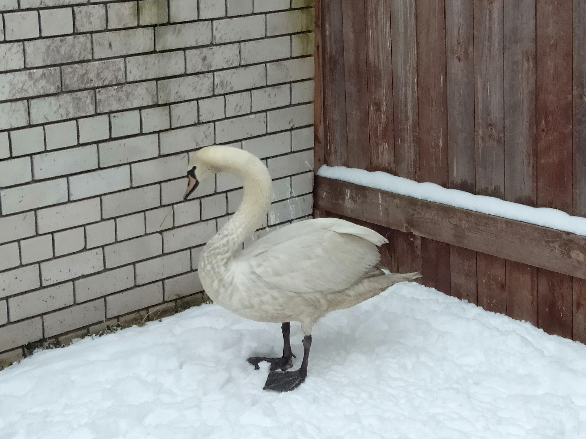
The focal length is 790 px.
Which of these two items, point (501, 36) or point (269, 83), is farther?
point (269, 83)

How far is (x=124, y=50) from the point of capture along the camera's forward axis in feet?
14.4

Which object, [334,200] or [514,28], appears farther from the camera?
[334,200]

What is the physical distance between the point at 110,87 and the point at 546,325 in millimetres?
2760

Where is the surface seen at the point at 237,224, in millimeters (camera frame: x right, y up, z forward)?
(-269, -22, 3857)

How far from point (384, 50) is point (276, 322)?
1.96 meters

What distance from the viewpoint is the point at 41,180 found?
4211 mm

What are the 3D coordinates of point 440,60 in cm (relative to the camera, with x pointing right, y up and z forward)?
(86, 93, 460)

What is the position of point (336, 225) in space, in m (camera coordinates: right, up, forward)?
(0.22, -0.03, 4.02)

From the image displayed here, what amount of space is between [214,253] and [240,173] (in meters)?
0.42

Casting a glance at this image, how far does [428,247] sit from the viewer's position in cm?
502

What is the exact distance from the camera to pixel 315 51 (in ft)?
17.6

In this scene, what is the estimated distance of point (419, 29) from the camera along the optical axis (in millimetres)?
4684

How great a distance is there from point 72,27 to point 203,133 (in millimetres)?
1041

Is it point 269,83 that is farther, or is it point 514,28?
point 269,83

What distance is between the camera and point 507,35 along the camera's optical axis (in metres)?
4.18

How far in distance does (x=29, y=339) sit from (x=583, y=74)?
10.6ft

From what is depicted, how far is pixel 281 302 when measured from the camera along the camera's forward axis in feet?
12.2

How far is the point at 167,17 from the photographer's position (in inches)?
179

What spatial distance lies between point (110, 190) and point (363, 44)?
72.8 inches

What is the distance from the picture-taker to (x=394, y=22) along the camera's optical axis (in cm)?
482
